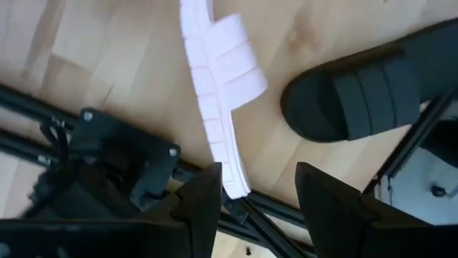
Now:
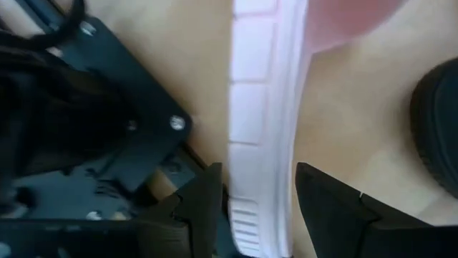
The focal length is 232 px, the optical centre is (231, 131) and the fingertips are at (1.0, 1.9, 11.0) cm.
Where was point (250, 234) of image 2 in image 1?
[233, 188]
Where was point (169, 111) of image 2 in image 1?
[166, 148]
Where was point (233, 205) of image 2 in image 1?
[223, 179]
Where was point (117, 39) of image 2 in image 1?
[109, 117]
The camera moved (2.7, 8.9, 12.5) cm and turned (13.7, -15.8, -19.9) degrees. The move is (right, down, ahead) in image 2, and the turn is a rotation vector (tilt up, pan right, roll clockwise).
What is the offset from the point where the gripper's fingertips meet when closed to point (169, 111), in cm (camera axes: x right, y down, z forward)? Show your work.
Match in image 1: (166, 148)
Lens distortion: small
Corrected for the turn = (166, 148) rotated by (-13.7, 15.8, 19.9) degrees = (218, 191)
Disparity in y = 191 - 111 = 80 px
Pixels from centre = 191 - 131 = 60 px
Depth = (focal length * move down - pixels from centre * move ahead) / disparity = (232 * 8.9 - 60 * 12.5) / 80 = (2064.8 - 750) / 80 = 1314.8 / 80 = 16.4 cm
Right of the camera = (x - centre x) * depth / focal length = (169 - 231) * 16.4 / 232 = -4.4 cm
Down from the camera = (y - centre y) * depth / focal length = (111 - 131) * 16.4 / 232 = -1.4 cm
Offset = (right, down, depth) - fingertips = (-4.4, -1.4, 16.4) - (1.0, 1.9, 11.0) = (-5.4, -3.3, 5.4) cm
Between the fingers? no
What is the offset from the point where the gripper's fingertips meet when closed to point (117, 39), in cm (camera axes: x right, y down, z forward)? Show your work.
Match in image 1: (109, 117)
Lens distortion: small
Corrected for the turn = (109, 117) rotated by (-13.7, 15.8, 19.9) degrees = (183, 144)
Disparity in y = 144 - 39 = 105 px
Pixels from centre = 144 - 131 = 13 px
Depth = (focal length * move down - pixels from centre * move ahead) / disparity = (232 * 8.9 - 13 * 12.5) / 105 = (2064.8 - 162.5) / 105 = 1902.3 / 105 = 18.1 cm
Right of the camera ~ -9.0 cm
Down from the camera ~ -7.3 cm
Offset = (right, down, depth) - fingertips = (-9.0, -7.3, 18.1) - (1.0, 1.9, 11.0) = (-10.0, -9.2, 7.1) cm
Between the fingers? no
